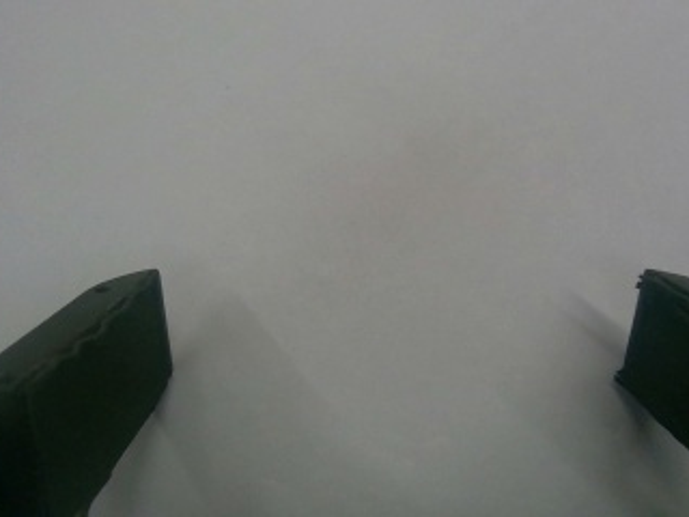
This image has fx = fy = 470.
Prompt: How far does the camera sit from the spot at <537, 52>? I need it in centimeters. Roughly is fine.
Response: about 13 cm

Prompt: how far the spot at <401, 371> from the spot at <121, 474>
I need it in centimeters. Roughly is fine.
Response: about 6 cm

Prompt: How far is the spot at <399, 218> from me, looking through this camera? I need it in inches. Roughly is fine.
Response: about 4 in

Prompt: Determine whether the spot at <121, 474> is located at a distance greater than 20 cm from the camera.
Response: no

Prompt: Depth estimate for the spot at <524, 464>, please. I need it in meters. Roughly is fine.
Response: about 0.09 m

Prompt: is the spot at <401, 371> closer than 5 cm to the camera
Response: no

